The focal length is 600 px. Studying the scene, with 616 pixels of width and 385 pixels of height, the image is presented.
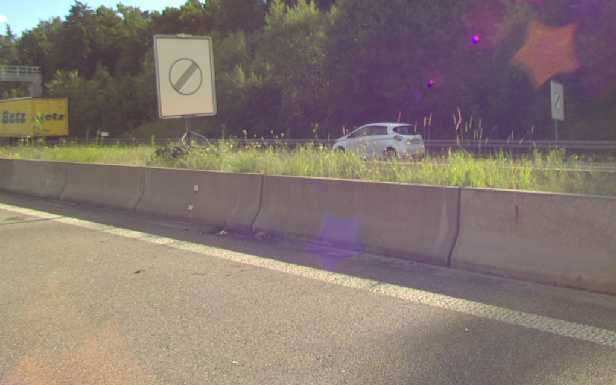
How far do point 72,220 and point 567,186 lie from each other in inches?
323

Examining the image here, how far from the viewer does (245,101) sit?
140 ft

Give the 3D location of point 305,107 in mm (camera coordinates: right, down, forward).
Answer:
(-122, -6056, 44144)

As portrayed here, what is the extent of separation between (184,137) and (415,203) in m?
46.7

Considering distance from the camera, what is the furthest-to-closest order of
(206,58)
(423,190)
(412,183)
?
(206,58) > (412,183) > (423,190)

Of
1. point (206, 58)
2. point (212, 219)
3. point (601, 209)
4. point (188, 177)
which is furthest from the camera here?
point (206, 58)

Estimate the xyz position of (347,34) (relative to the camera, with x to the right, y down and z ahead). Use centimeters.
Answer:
(251, -958, 3673)

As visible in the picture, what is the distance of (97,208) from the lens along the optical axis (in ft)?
41.6

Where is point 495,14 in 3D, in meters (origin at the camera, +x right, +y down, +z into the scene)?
(11.20, -10.29, 34.15)

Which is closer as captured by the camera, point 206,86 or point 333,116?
point 206,86

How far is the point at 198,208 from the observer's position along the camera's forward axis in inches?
402

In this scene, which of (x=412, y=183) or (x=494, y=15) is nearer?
(x=412, y=183)

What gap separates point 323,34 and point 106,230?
33.7m

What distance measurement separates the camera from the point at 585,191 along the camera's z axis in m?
6.07

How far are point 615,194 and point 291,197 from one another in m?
4.39

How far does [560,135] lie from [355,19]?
14.4m

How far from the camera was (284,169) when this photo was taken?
9.41 meters

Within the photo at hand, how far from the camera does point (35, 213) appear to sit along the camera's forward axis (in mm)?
12131

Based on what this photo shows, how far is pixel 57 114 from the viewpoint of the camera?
46.6 meters

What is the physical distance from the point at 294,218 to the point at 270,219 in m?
0.47

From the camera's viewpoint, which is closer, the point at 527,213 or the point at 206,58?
the point at 527,213

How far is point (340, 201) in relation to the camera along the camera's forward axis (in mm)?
7920

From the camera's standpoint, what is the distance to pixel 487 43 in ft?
104
